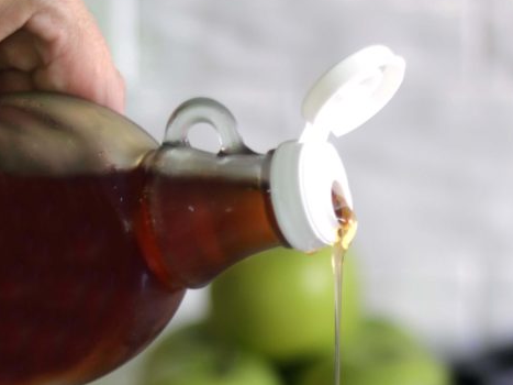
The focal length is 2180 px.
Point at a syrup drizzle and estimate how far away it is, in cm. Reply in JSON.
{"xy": [338, 301], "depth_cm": 55.0}
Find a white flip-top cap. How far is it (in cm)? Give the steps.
Location: (320, 156)
Opposite edges: (287, 240), (374, 46)
Size in pixels = √((374 - 287)² + (240 - 46)²) = 213 px
Real size ≈ 4.9 cm
Distance from the camera = focal length × real size / size in pixels = 2180 × 4.9 / 213 = 50.2 cm
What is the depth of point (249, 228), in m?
0.514
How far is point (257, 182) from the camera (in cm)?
50.9
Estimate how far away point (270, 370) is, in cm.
91.8
